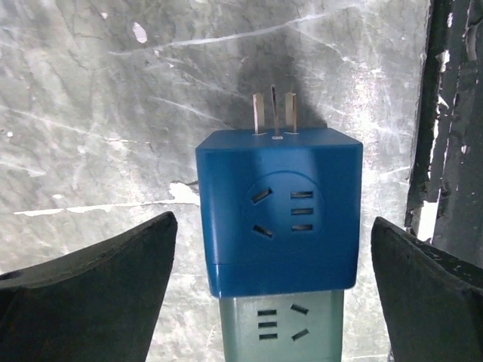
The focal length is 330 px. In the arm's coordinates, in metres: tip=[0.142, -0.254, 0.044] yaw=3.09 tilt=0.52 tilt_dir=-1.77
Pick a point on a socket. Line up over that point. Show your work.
Socket: pixel (284, 327)
Spot straight below the gripper: (274, 221)
Offset right in the image ≈ 0.004 m
Offset up in the image ≈ -0.035 m
Image right, in the arm's axes = (cos(yaw), sin(yaw)) = (cos(3.09), sin(3.09)) = (-0.999, 0.052)
Image up, in the arm's axes = (-sin(yaw), cos(yaw)) = (-0.052, -0.999)
Move = offset right × image right + offset up × image up = 0.004 × (-0.999, 0.052) + (-0.035) × (-0.052, -0.999) = (-0.002, 0.035) m
Target = tip + move = (0.142, -0.254) + (-0.002, 0.035) = (0.140, -0.219) m
Distance to move = √((-0.002)² + 0.035²) = 0.035 m
Already lined up (within 0.02 m)? 0.035 ≥ 0.02, so no
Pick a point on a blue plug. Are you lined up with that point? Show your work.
Blue plug: pixel (280, 177)
Spot straight below the gripper: (274, 221)
Offset right in the image ≈ 0.001 m
Offset up in the image ≈ 0.031 m
Image right, in the arm's axes = (cos(yaw), sin(yaw)) = (cos(3.09), sin(3.09)) = (-0.999, 0.052)
Image up, in the arm's axes = (-sin(yaw), cos(yaw)) = (-0.052, -0.999)
Move = offset right × image right + offset up × image up = 0.001 × (-0.999, 0.052) + 0.031 × (-0.052, -0.999) = (-0.003, -0.031) m
Target = tip + move = (0.142, -0.254) + (-0.003, -0.031) = (0.139, -0.285) m
Distance to move = √((-0.003)² + (-0.031)²) = 0.031 m
Lined up (within 0.02 m)? 0.031 ≥ 0.02, so no
